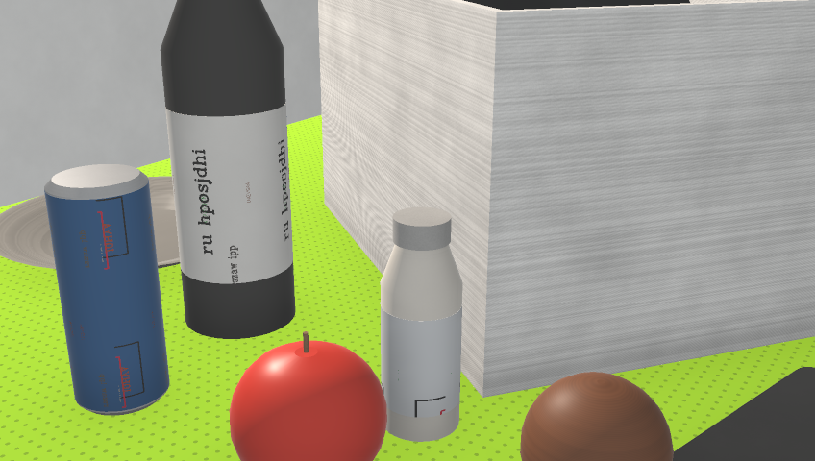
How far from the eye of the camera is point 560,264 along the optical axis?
0.500 metres

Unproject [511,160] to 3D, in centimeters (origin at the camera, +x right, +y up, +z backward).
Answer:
(5.6, 3.7, -46.8)

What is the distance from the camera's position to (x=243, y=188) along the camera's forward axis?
54.9 cm

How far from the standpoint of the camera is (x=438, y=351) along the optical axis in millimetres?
454

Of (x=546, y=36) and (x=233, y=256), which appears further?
(x=233, y=256)

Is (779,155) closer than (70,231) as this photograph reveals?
No

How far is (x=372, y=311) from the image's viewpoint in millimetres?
622

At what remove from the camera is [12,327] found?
0.597 m

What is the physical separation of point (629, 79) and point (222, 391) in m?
0.293

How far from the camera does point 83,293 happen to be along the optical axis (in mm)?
464

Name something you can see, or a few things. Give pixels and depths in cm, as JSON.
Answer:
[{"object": "can", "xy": [109, 286], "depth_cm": 46.4}]

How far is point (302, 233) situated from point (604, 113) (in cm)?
36.1

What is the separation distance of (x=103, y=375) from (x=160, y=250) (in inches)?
9.95

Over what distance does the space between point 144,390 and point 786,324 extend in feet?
1.329

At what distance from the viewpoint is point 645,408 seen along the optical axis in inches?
15.20

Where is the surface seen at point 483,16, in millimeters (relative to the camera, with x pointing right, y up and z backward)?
(39, 110, -453)

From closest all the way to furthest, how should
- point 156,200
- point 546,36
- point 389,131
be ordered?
point 546,36 < point 389,131 < point 156,200

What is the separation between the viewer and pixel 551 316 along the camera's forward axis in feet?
1.674
